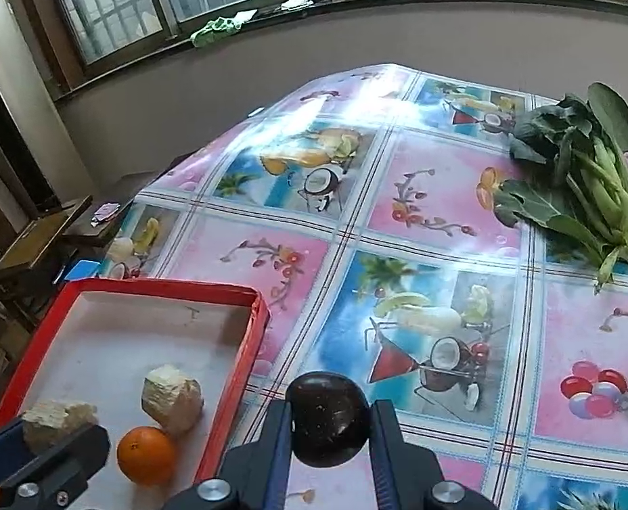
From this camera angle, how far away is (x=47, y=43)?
1.407m

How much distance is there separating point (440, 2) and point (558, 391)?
1069 millimetres

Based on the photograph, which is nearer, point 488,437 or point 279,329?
point 488,437

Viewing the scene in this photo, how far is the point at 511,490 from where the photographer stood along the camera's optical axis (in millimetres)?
161

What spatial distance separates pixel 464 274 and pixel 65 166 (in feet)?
5.905

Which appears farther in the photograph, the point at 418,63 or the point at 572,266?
the point at 418,63

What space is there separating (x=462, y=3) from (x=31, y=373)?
3.815 feet

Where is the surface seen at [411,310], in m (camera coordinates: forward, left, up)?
(0.266, -0.063, -0.035)

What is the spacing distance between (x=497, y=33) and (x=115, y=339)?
1105 mm

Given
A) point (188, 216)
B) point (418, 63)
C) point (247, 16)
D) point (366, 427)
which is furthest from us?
point (247, 16)

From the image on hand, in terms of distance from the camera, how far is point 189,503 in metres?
0.066

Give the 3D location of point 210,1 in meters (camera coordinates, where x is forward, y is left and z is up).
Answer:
(1.310, 0.385, 0.953)

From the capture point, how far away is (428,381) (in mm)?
223

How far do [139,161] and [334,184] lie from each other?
154.3 cm

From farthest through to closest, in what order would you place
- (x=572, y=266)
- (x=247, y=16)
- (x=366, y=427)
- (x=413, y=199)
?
(x=247, y=16), (x=413, y=199), (x=572, y=266), (x=366, y=427)

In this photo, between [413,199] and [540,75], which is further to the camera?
[540,75]

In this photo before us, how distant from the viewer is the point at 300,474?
19.8cm

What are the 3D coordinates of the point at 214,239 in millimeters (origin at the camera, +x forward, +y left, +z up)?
(343, 83, 14)

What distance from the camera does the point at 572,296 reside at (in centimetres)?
23.9

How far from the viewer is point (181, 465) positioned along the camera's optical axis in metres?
0.209

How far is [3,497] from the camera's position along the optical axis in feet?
0.256

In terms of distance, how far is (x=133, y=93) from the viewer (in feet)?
4.772

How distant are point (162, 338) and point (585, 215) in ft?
1.127
